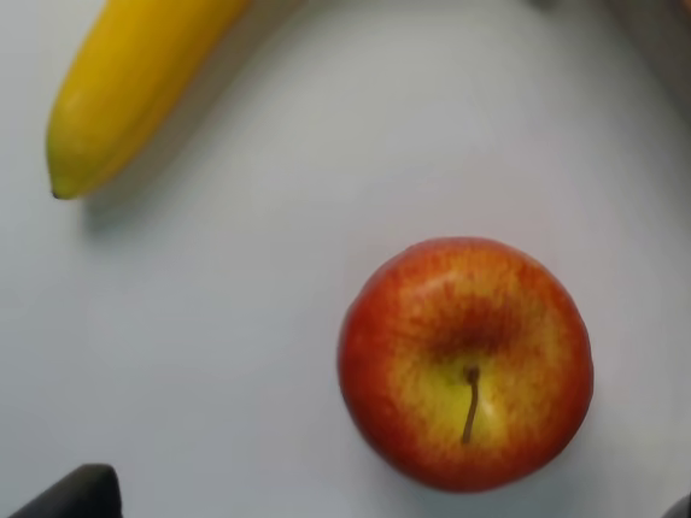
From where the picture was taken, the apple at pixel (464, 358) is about 21.4 centimetres away.
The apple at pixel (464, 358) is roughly 7.3 centimetres across.
